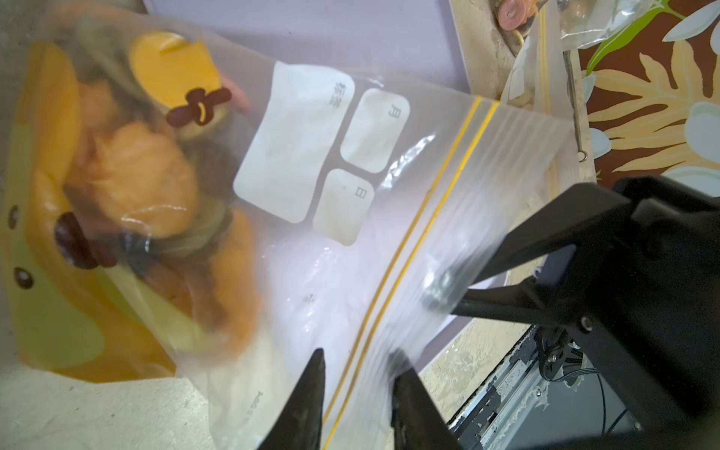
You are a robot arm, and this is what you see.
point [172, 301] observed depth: 10 centimeters.
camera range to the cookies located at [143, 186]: 9 centimeters.
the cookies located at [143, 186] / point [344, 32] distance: 19 centimeters.
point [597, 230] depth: 9 centimeters.
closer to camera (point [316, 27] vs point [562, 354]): Point [316, 27].
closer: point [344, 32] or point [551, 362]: Point [344, 32].
